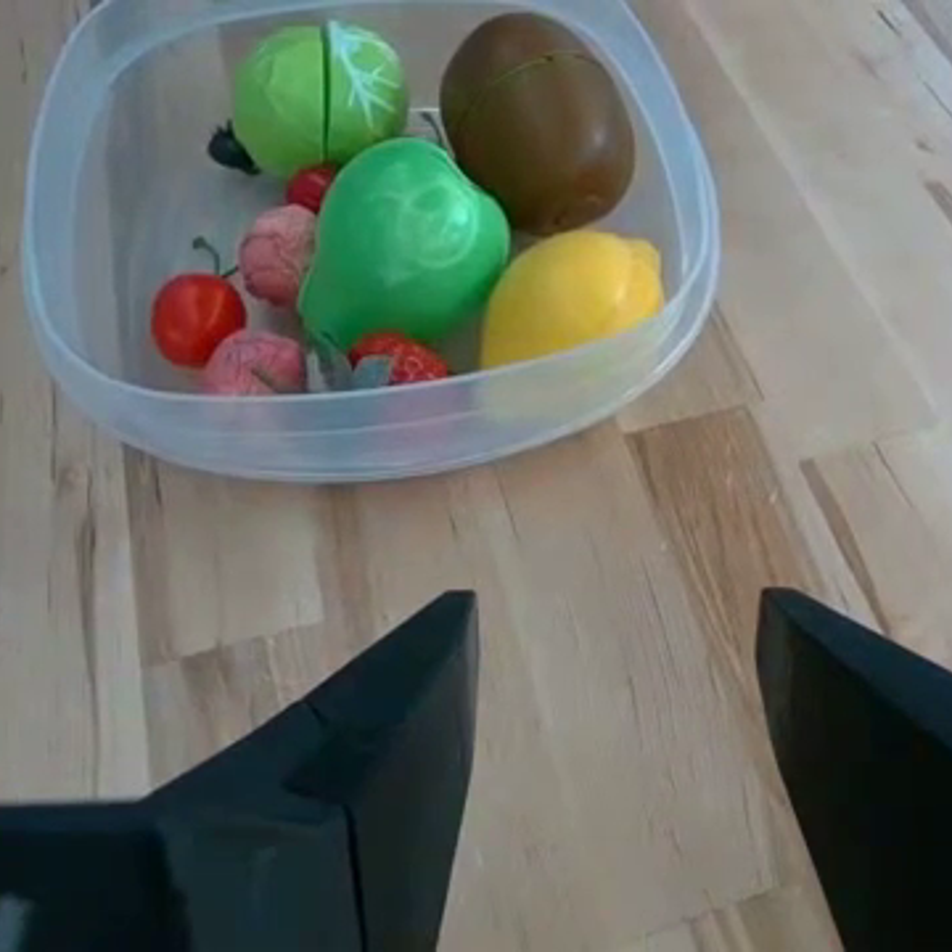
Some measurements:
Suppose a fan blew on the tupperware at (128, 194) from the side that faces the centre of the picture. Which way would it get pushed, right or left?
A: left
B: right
A
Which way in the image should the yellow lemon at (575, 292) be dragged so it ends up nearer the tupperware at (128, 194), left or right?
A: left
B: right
A
